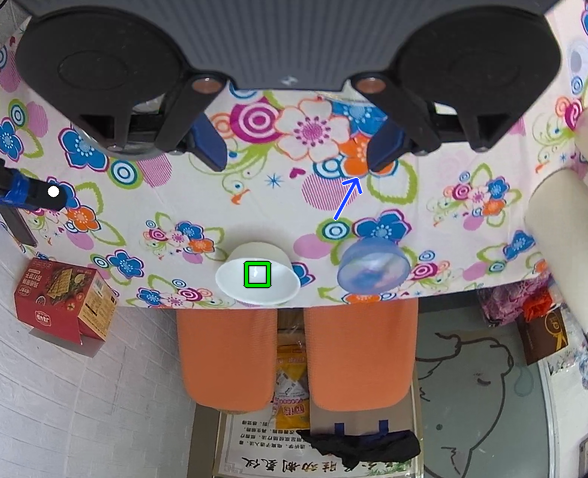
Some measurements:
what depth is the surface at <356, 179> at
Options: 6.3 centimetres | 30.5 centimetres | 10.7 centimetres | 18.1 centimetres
30.5 centimetres
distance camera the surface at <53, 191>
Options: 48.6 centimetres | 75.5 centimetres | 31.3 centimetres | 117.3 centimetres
31.3 centimetres
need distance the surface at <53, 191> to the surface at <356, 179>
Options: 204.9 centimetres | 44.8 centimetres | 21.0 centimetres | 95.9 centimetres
44.8 centimetres
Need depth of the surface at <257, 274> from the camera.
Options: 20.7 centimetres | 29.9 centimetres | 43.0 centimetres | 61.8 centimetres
43.0 centimetres
